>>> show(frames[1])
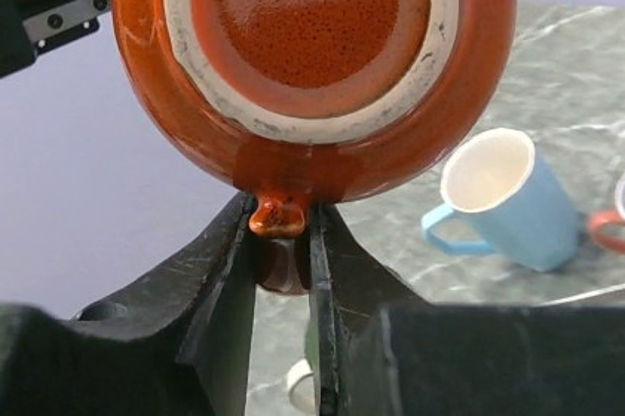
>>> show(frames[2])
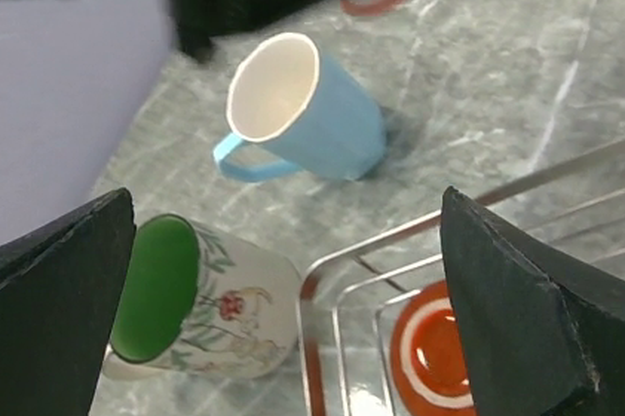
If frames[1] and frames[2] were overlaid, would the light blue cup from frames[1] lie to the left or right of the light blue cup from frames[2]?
Right.
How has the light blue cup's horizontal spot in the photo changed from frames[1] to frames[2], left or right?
Left.
